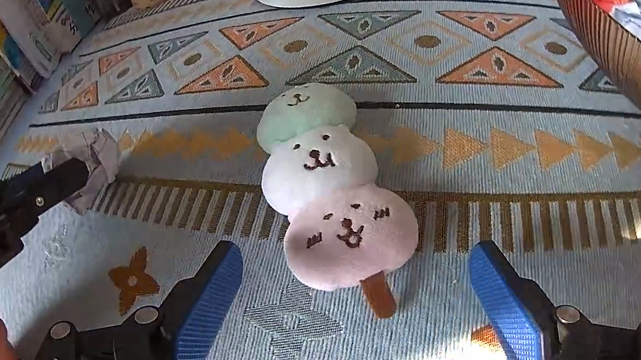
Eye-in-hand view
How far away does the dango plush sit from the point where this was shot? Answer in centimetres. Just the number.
13.7

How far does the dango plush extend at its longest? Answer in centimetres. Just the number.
5.1

